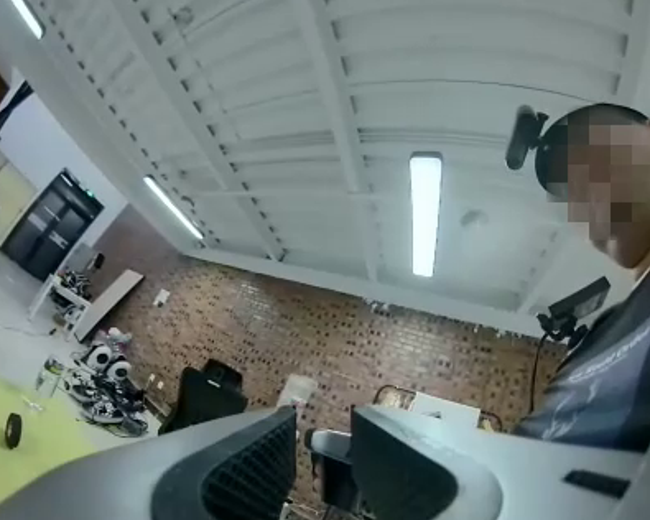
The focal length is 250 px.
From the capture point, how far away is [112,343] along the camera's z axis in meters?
3.23

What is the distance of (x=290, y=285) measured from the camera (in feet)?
10.98

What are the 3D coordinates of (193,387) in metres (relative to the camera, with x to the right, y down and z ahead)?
(-0.946, 0.902, 1.515)

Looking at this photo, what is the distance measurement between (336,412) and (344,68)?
9.416ft

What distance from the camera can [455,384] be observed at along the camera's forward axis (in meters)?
2.06

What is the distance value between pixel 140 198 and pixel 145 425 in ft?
11.12

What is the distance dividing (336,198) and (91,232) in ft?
28.36

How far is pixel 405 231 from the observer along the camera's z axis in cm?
243.0

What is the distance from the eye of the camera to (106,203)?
263.21 inches

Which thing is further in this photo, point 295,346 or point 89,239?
point 89,239

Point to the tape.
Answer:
(12, 430)

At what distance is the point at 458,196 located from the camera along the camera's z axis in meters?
1.88

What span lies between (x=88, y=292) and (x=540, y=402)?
21.315ft

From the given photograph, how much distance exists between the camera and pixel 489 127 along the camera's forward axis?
4.478ft

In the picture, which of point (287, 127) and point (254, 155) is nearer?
point (287, 127)

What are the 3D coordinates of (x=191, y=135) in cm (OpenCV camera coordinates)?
(-129.9, -125.0, 217.5)

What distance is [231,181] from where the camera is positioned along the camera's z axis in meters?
2.70

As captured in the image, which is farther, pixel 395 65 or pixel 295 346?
pixel 295 346
